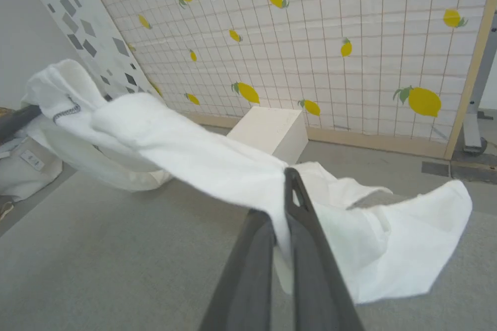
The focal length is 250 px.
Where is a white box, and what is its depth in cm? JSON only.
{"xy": [270, 130], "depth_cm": 83.7}
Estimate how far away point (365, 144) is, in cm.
85.4
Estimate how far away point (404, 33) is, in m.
0.57
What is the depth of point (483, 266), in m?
0.22
